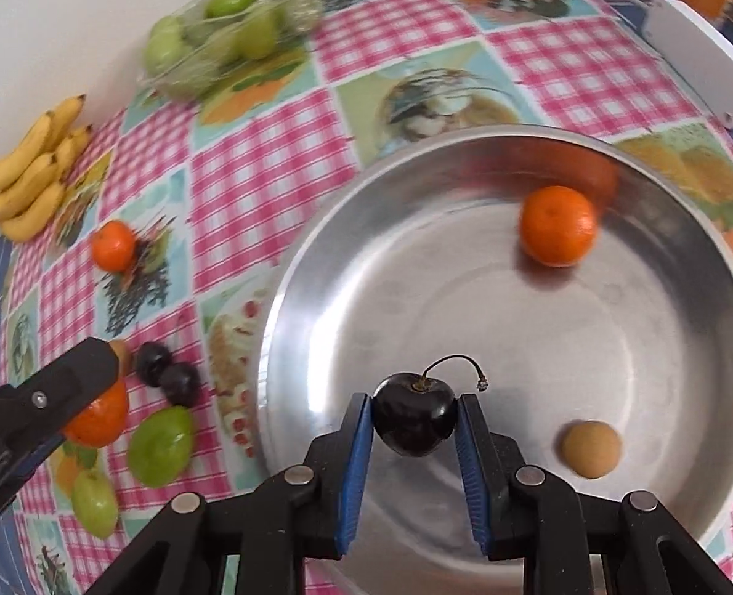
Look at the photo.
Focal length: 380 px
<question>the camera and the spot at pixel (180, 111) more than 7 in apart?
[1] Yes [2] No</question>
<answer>[1] Yes</answer>
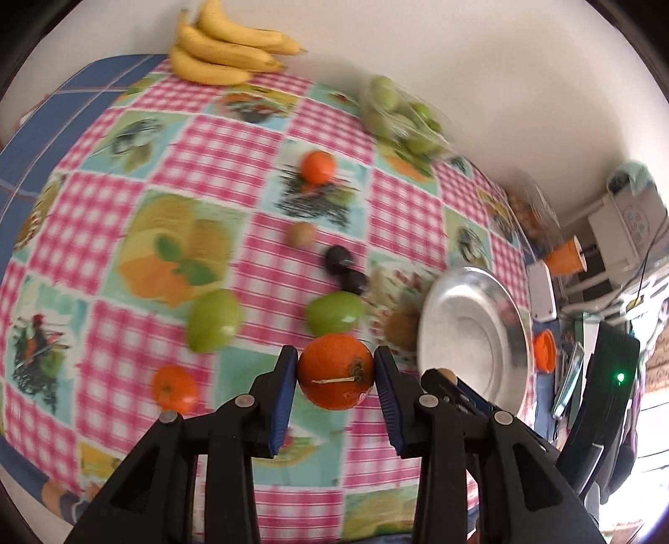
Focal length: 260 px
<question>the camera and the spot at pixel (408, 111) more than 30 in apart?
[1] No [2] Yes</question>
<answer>[1] No</answer>
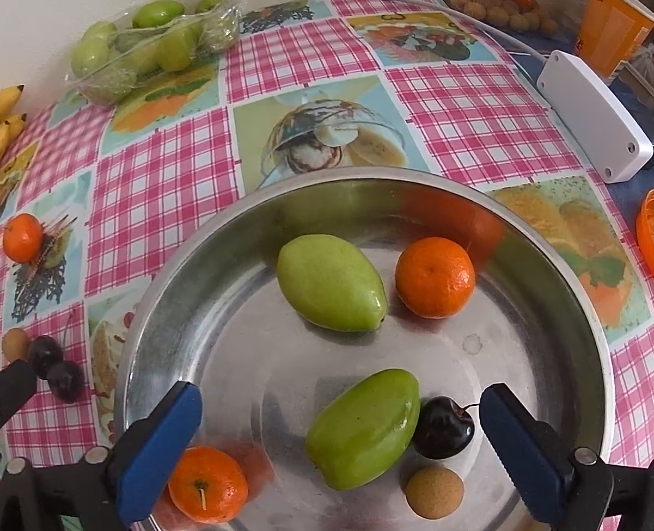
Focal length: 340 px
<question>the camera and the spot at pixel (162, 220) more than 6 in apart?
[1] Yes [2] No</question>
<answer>[1] Yes</answer>
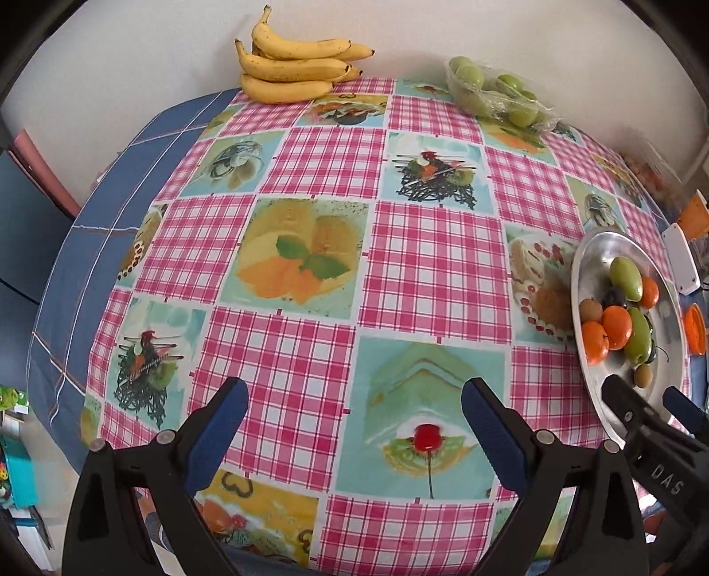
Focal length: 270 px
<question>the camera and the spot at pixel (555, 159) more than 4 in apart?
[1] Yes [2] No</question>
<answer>[1] Yes</answer>
